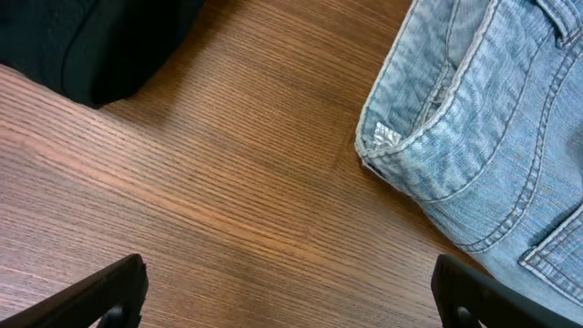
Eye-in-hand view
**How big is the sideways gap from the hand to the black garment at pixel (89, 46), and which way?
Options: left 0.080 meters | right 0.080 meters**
left 0.080 meters

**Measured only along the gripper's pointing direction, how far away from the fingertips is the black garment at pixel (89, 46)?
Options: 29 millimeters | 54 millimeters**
54 millimeters

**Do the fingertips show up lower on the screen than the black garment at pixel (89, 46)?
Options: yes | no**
yes

